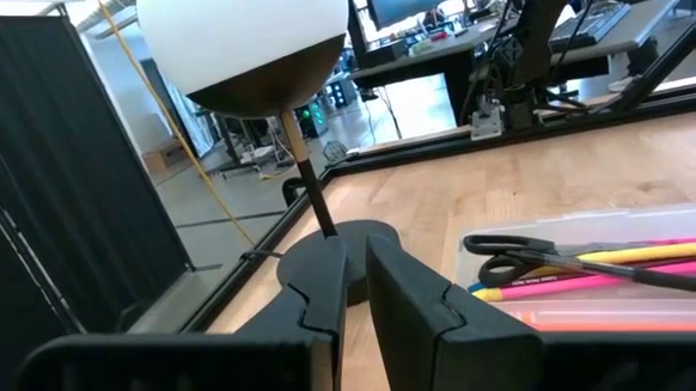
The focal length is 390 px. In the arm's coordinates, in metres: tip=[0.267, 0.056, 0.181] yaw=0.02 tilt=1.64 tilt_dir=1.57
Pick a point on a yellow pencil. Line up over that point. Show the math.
Yellow pencil: pixel (617, 254)
Going straight down, the gripper lands: below the image
Error right in the image: about 0.202 m
Error up in the image: about 0.198 m
Image right, in the arm's axes = (cos(yaw), sin(yaw)) = (cos(0.02), sin(0.02)) = (1.000, 0.020)
Image up, in the arm's axes = (-sin(yaw), cos(yaw)) = (-0.020, 1.000)
Move = error right * image right + error up * image up = 0.202 * (1.000, 0.020) + 0.198 * (-0.020, 1.000) = (0.198, 0.202) m
New position = tip + move = (0.267, 0.056) + (0.198, 0.202) = (0.465, 0.258) m
Distance to move = sqrt(0.198^2 + 0.202^2) = 0.283 m
Lined up before the move (within 0.02 m)? 0.283 >= 0.02, so no
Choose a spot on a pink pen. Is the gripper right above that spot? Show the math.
Pink pen: pixel (588, 282)
Going straight down, the gripper lands: below the image
Error right in the image: about 0.169 m
Error up in the image: about 0.187 m
Image right, in the arm's axes = (cos(yaw), sin(yaw)) = (cos(0.02), sin(0.02)) = (1.000, 0.020)
Image up, in the arm's axes = (-sin(yaw), cos(yaw)) = (-0.020, 1.000)
Move = error right * image right + error up * image up = 0.169 * (1.000, 0.020) + 0.187 * (-0.020, 1.000) = (0.165, 0.190) m
New position = tip + move = (0.267, 0.056) + (0.165, 0.190) = (0.432, 0.246) m
Distance to move = sqrt(0.165^2 + 0.190^2) = 0.252 m
Lined up (within 0.02 m)? 0.252 >= 0.02, so no
